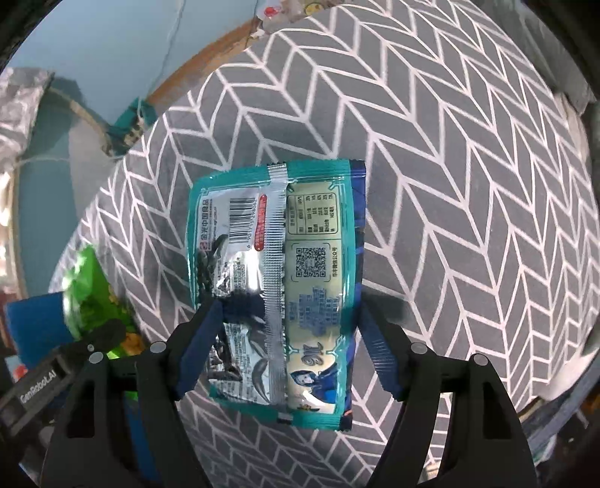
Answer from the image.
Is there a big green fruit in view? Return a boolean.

False

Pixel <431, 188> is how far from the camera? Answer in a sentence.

It's 0.101 meters away.

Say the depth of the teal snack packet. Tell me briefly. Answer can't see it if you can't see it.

0.112 meters from the camera.

